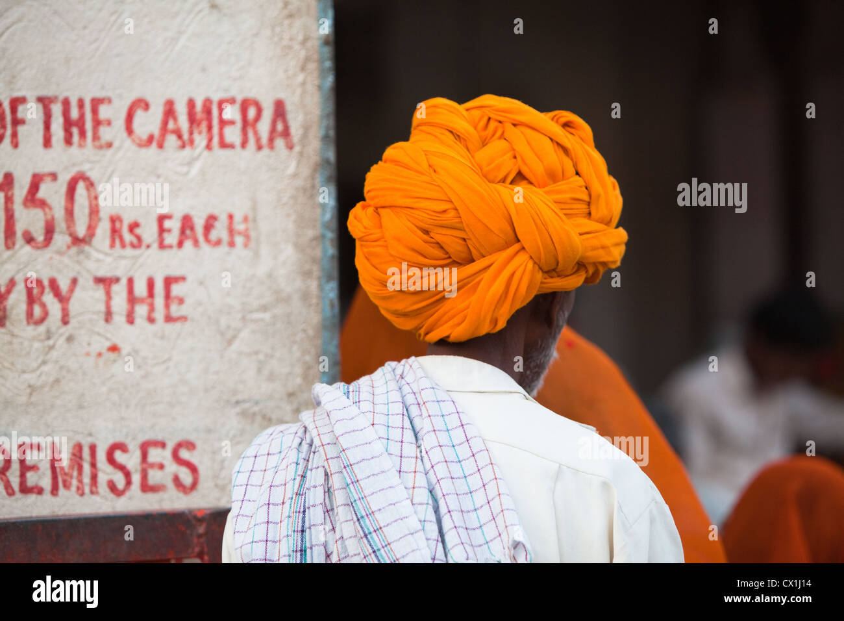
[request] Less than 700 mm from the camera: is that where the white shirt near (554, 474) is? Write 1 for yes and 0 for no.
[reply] 0
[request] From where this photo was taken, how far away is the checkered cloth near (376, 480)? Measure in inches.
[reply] ~46.1 in
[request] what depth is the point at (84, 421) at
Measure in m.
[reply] ~1.641 m
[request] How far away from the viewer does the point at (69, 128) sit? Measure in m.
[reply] ~1.634 m
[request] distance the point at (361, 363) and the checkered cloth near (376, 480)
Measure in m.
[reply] ~0.639 m
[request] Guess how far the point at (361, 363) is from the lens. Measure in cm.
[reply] ~180.1 cm
